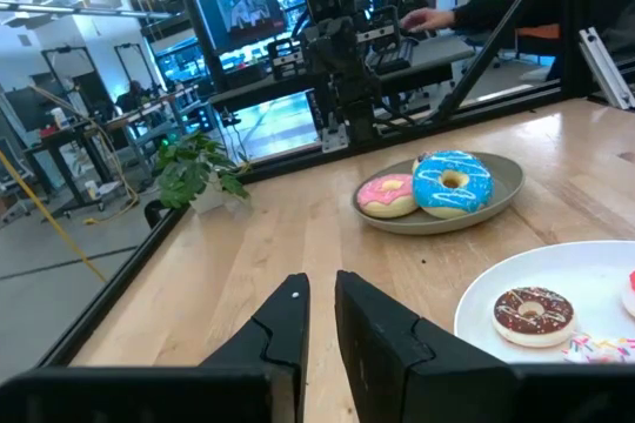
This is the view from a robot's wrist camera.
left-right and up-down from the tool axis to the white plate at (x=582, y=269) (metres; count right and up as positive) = +0.22, -0.08
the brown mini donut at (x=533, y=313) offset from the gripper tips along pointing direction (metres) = 0.13
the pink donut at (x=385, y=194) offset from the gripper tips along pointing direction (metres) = 0.34
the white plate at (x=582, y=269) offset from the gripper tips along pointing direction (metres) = 0.16
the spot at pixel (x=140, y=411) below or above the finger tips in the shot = below
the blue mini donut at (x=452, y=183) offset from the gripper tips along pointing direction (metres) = 0.31
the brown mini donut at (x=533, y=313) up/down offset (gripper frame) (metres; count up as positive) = -0.10
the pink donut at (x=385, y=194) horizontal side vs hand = right
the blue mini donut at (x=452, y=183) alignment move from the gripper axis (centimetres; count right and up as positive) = +18, -6
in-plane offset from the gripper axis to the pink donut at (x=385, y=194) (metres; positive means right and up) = +0.11, -0.08
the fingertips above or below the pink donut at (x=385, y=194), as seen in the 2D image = below
